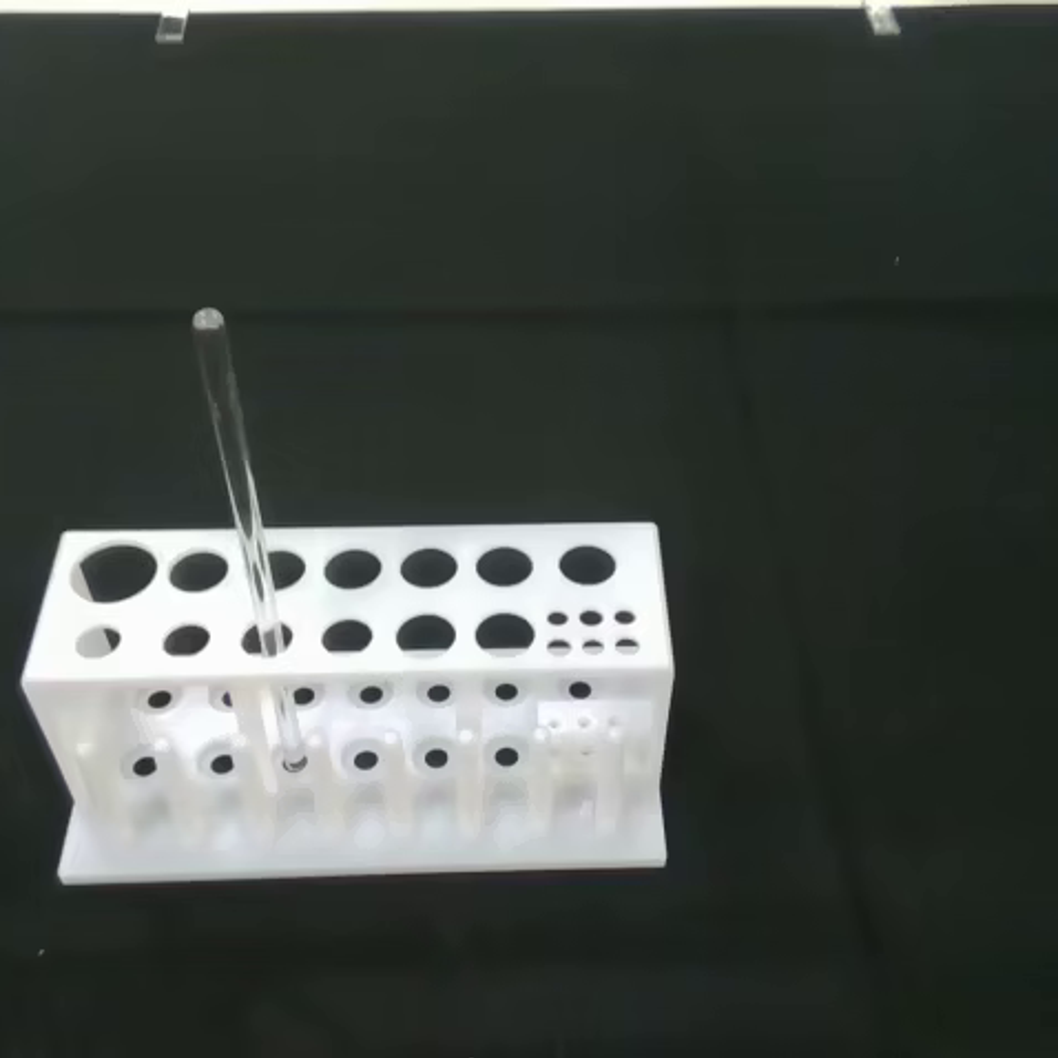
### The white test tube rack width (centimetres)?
13.0 centimetres

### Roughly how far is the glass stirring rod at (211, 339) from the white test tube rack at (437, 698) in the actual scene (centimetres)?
24.1 centimetres

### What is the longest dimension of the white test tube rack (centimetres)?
22.7 centimetres

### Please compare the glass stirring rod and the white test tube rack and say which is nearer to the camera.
The glass stirring rod

